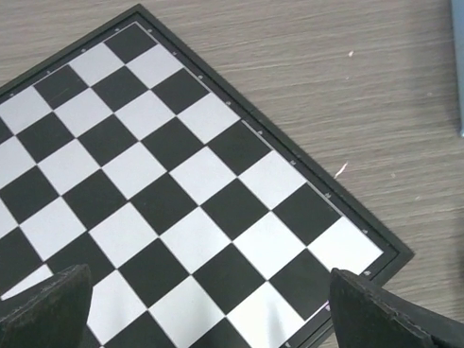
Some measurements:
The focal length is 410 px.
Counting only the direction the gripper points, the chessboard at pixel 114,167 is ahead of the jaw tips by 0.147 metres.
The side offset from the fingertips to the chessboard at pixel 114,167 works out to 0.072 metres left.
